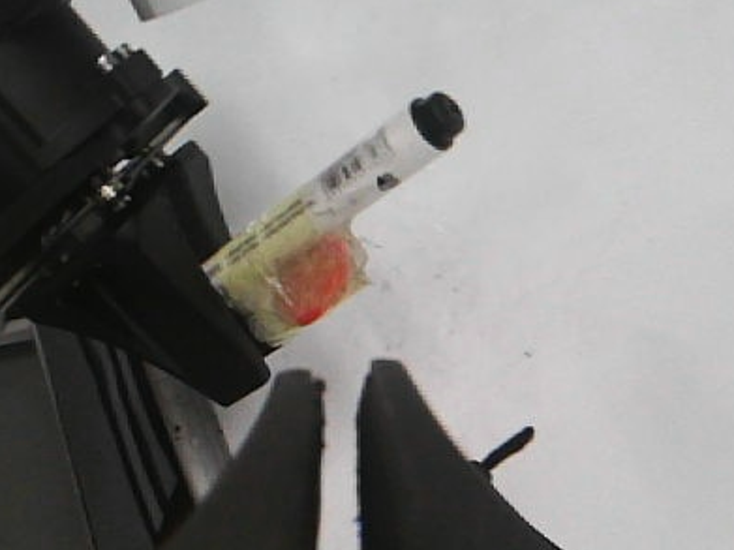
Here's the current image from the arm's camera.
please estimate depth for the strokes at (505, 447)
323 millimetres.

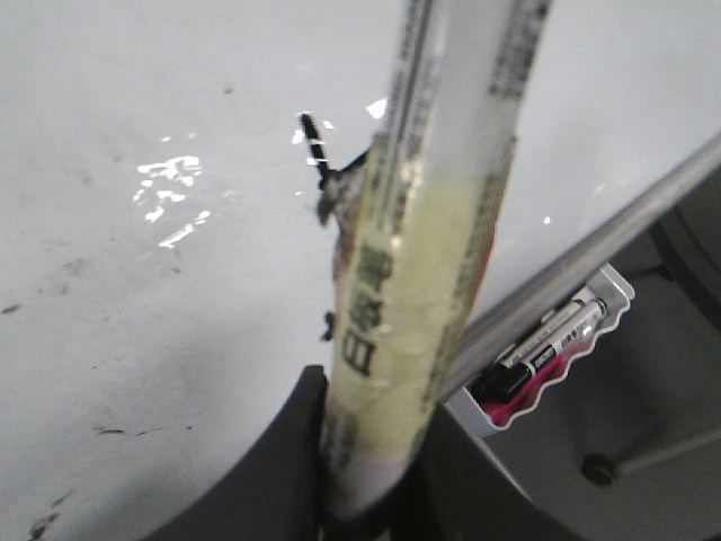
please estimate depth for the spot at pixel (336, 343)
92 millimetres.

